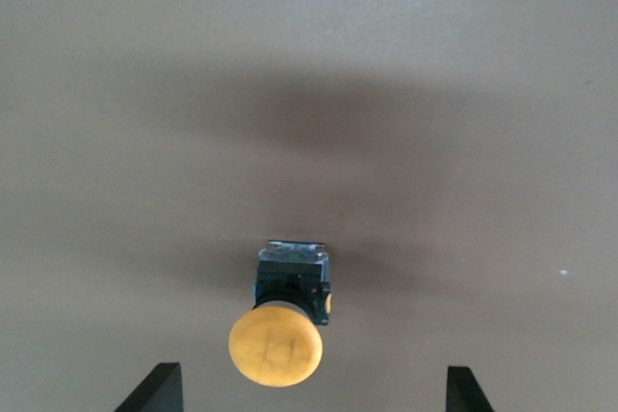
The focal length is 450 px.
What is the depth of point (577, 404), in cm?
29.6
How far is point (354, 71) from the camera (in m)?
0.22
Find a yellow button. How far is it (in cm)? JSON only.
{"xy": [274, 340], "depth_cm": 18.3}
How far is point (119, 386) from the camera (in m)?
0.29
